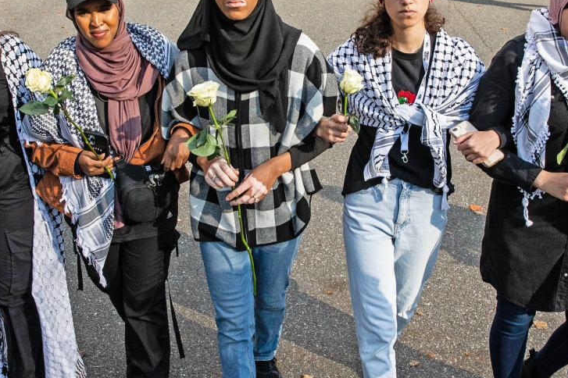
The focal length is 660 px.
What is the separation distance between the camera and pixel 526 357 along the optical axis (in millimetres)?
3408

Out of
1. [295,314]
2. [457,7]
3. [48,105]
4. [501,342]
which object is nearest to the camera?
[48,105]

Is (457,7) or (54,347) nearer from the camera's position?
(54,347)

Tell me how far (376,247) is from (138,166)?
3.34 ft

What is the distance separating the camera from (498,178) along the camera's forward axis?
2529 mm

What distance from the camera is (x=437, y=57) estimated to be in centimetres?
259

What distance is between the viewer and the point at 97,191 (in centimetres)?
266

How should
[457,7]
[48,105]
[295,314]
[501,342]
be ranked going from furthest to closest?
[457,7] → [295,314] → [501,342] → [48,105]

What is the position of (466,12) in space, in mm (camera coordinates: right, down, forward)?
(2963, -2868, 10860)

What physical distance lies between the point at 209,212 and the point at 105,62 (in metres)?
0.72

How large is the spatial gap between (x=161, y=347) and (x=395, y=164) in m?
1.32

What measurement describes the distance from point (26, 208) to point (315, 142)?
1.32m

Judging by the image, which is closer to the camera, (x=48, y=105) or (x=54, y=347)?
(x=48, y=105)

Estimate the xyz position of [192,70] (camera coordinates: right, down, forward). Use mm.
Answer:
(-348, -449, 2466)

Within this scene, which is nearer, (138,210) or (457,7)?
(138,210)

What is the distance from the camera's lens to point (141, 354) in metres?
2.89

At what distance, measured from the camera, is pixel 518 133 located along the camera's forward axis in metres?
2.53

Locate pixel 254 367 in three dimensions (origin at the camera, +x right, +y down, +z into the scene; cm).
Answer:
(-13, 74, 273)

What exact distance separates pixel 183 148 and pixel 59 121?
563 mm

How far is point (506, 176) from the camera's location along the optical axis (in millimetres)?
2507

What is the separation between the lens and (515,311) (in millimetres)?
2735

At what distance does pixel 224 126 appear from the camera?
2471 millimetres

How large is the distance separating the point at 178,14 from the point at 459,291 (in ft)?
27.1
